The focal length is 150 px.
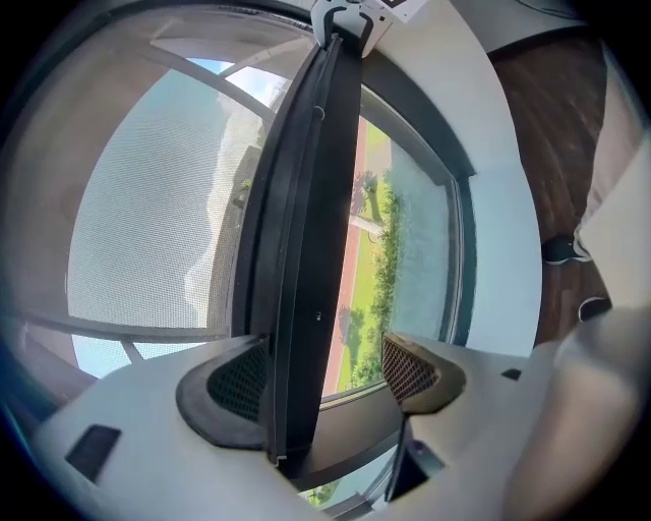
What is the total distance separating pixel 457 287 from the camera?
1.989ft

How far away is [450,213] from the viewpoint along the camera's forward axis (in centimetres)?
66.5

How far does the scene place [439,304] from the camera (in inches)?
24.77

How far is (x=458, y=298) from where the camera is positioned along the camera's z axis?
597 mm

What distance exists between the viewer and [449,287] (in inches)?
24.94

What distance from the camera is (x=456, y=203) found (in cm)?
63.9

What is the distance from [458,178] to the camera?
24.86 inches

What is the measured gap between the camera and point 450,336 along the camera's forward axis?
58.4 centimetres

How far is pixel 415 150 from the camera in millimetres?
530
